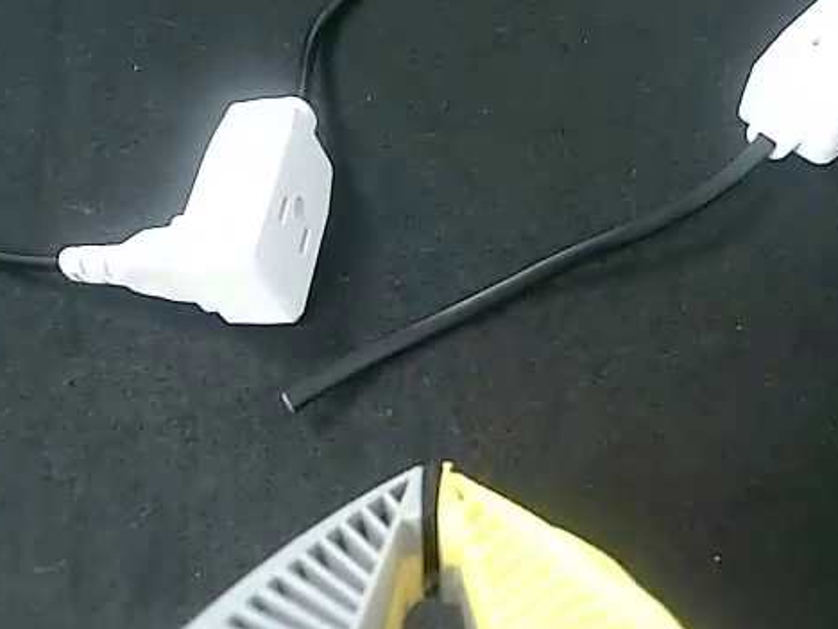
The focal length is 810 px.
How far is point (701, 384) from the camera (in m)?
0.183
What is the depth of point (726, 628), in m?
0.161
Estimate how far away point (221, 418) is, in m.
0.187
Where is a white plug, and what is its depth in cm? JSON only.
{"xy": [235, 255], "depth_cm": 17.3}
